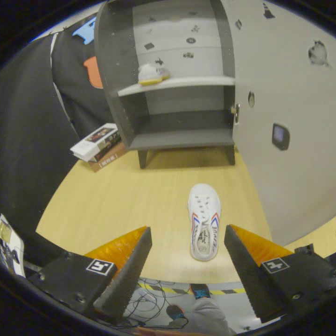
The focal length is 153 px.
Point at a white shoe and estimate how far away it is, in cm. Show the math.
Pixel: (204, 221)
Edge pixels: (190, 222), (219, 222)
Size in pixels = 219 - 190 = 29 px
Physical size ≈ 6.6 cm
Depth = focal length * physical size / size in pixels = 153 * 6.6 / 29 = 34.8 cm
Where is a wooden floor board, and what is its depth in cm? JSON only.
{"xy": [114, 200], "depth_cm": 47.4}
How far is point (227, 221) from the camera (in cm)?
37.9
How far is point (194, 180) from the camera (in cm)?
51.3
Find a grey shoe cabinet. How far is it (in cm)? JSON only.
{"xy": [179, 135], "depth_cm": 49.3}
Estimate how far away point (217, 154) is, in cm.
60.3
